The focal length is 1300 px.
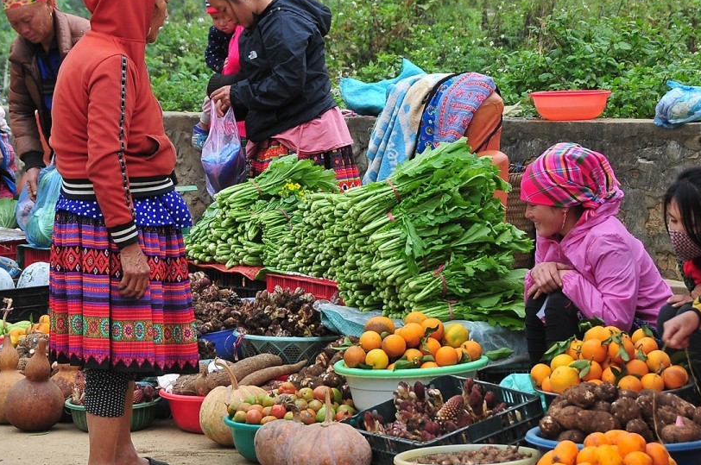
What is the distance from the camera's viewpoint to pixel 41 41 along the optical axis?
7.83 meters

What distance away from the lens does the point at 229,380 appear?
6.03 meters

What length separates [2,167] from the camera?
913cm

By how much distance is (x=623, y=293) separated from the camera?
5.32 meters

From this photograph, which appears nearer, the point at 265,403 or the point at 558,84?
the point at 265,403

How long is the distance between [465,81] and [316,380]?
6.99 ft

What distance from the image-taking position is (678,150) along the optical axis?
7.28 metres

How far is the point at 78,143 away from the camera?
473 cm

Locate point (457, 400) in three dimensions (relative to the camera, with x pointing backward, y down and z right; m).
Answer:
(-4.96, 0.64, 0.41)

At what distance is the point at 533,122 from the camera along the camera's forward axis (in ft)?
26.5

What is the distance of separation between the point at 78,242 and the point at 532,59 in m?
5.21

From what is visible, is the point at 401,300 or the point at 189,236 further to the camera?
the point at 189,236

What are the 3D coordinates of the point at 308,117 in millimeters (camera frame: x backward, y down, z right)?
(-7578, -671, -245)

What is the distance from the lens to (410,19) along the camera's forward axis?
39.5ft

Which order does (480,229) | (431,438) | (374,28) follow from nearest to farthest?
(431,438), (480,229), (374,28)

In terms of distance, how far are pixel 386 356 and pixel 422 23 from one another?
23.8 ft

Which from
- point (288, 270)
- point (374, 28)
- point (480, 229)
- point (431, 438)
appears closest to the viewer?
point (431, 438)

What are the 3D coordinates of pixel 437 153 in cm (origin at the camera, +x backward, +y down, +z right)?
(-627, -38, 42)

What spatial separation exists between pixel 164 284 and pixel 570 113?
3.66 metres

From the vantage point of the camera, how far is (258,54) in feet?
23.8

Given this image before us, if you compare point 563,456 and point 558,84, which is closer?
point 563,456

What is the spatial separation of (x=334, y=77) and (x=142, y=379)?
5.29 m

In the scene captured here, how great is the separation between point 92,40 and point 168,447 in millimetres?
1999
